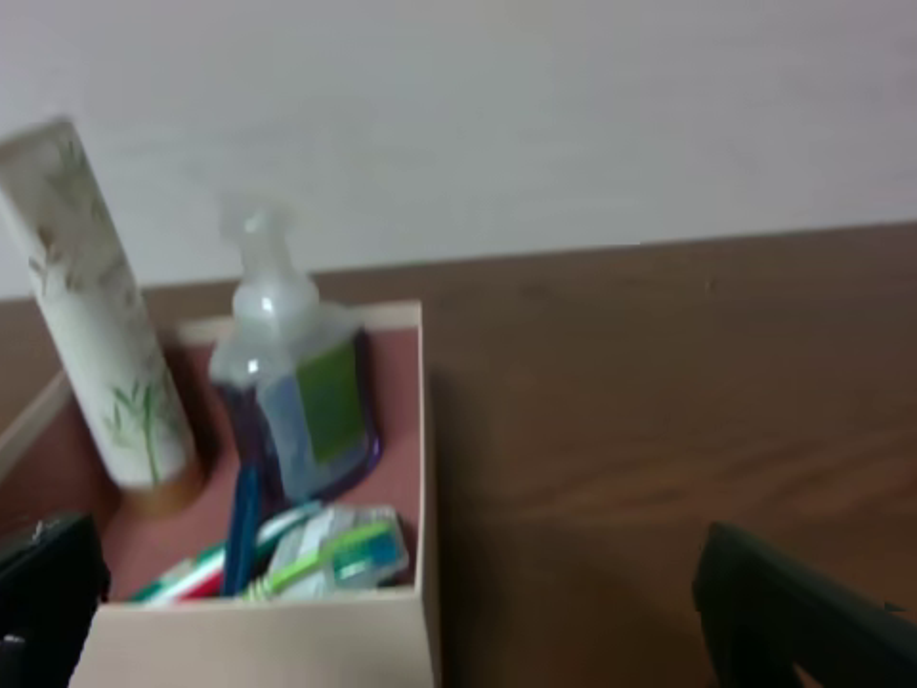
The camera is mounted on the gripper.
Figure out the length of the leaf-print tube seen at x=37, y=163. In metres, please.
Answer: It's 0.201 metres long.
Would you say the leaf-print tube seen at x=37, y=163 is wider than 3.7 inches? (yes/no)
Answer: No
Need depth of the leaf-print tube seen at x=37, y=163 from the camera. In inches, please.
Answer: Roughly 10.3 inches.
